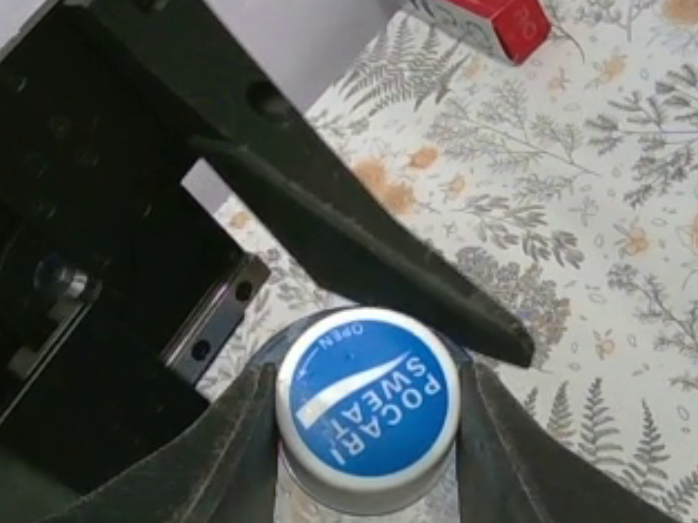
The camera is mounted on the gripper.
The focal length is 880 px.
1. I'd like to know how much farther the point at [510, 79] is than the point at [47, 52] from where the camera is. [inches] No need to be exact. Digits only.
18
2. between the point at [641, 277] and the point at [61, 50] which is further from camera
point at [641, 277]
3. Length of the straight line joining the point at [47, 52] and the point at [203, 428]? [inches] No need to be exact. Digits only.
4
4. Distance of the point at [21, 34] relative to the point at [327, 50]? [inches] No need to be exact. Digits only.
24
5. Tell me the distance from the viewpoint to the point at [21, 34]. [inches] No need to be exact. Digits only.
7
6. Is the point at [203, 428] set back farther from the camera than the point at [327, 50]? Yes or no?
no
7. how far is it the point at [61, 50] to the point at [510, 79]
[inches] No need to be exact. Digits only.
19
